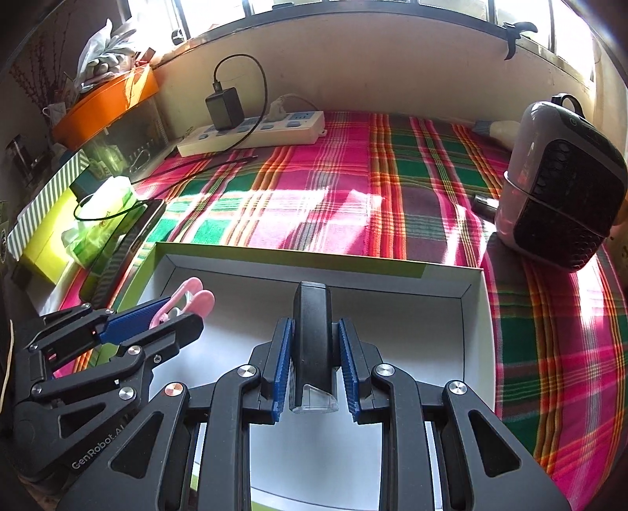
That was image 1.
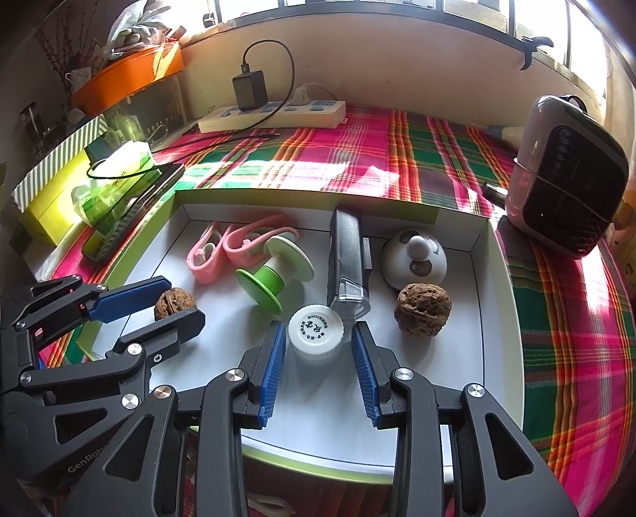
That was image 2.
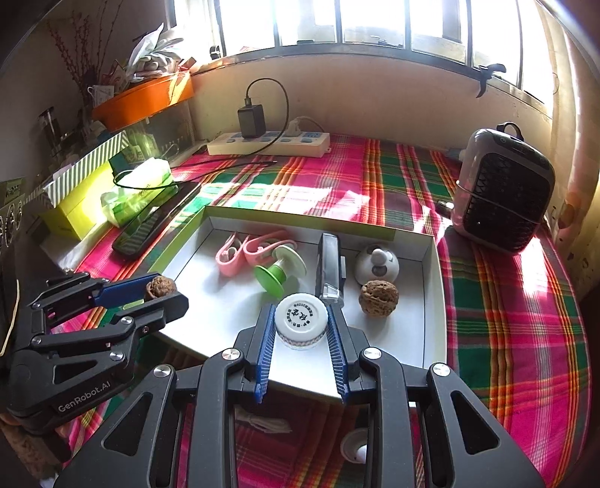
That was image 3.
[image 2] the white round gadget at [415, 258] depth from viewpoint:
13.1 centimetres.
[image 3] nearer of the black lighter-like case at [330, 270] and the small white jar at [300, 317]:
The small white jar.
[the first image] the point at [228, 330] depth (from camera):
15.5 centimetres.
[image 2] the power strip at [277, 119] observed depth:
31.4 centimetres.
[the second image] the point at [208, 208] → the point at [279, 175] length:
8.2 centimetres.
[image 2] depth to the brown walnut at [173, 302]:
12.0 centimetres.
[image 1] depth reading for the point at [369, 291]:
15.7 centimetres.
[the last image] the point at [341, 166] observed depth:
35.4 centimetres.
